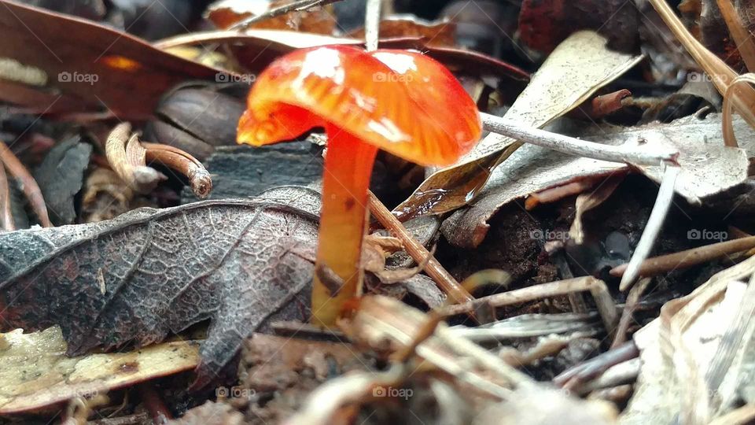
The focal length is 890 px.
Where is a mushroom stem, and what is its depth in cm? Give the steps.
Position in the image: (341, 223)
Edge pixels: (330, 324), (349, 134)
Span in pixels = sqrt((349 - 330)^2 + (324 - 134)^2) = 191 px
Physical span ≈ 2.2 cm
Depth = focal length * physical span / span in pixels = 890 * 2.2 / 191 = 10.3 cm
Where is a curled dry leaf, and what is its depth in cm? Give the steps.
Position in the image: (528, 109)
Edge pixels: (403, 218), (606, 48)
Span in pixels = sqrt((606 - 403)^2 + (218 - 48)^2) = 265 px
Physical span ≈ 3.9 cm
Depth = focal length * physical span / span in pixels = 890 * 3.9 / 265 = 13.1 cm
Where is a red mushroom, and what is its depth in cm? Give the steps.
Position in the image: (356, 134)
Edge pixels: (314, 320), (384, 51)
Span in pixels = sqrt((384 - 314)^2 + (320 - 51)^2) = 278 px
Physical span ≈ 3.1 cm
Depth = focal length * physical span / span in pixels = 890 * 3.1 / 278 = 9.9 cm
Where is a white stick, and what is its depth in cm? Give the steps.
Position in the image: (579, 144)
Edge pixels: (483, 123), (675, 161)
Span in pixels = sqrt((675 - 483)^2 + (161 - 123)^2) = 196 px
Physical span ≈ 2.4 cm
Depth = focal length * physical span / span in pixels = 890 * 2.4 / 196 = 10.9 cm
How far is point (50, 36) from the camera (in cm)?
14.3
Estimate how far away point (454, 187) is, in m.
0.12
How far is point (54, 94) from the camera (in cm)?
15.1
